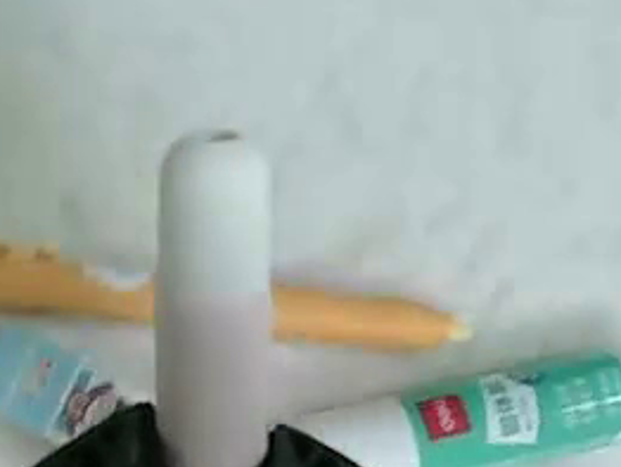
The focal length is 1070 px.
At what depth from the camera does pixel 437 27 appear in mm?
262

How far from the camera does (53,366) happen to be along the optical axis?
0.724 feet

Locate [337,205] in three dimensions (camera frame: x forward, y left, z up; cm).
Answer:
(24.9, -0.6, 0.7)

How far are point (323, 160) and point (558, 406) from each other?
0.257 feet

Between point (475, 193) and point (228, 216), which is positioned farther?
point (475, 193)

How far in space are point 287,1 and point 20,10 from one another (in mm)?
62

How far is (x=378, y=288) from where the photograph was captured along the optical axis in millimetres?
246

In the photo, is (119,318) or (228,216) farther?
(119,318)

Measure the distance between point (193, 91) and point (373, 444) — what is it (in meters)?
0.091

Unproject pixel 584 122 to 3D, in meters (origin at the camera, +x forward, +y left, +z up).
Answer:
(0.264, -0.066, 0.027)

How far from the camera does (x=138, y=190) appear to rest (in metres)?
0.241

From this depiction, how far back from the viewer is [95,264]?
0.233m

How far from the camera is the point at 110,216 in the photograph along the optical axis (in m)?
0.238

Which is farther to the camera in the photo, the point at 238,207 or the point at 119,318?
the point at 119,318

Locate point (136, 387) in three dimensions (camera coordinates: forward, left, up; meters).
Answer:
(0.232, 0.038, -0.034)

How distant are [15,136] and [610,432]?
0.151 meters

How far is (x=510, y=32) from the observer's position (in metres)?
0.266

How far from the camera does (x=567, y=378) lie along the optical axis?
248mm

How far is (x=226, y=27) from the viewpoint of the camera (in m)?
0.253

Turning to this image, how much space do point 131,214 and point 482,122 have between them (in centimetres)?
8.7

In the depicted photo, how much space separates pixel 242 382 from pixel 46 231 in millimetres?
115
